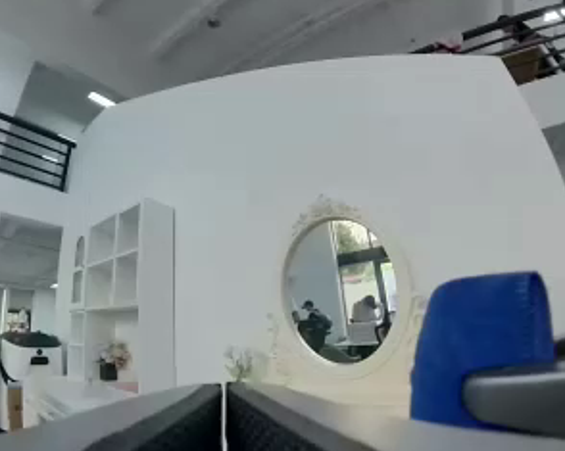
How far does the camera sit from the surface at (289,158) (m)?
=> About 1.389 metres
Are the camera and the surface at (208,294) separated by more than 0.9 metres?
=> Yes
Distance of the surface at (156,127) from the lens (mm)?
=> About 2173 millimetres
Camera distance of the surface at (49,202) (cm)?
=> About 282.2 centimetres
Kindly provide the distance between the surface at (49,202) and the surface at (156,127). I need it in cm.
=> About 200.1 centimetres
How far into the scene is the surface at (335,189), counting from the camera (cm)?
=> About 122.4 centimetres
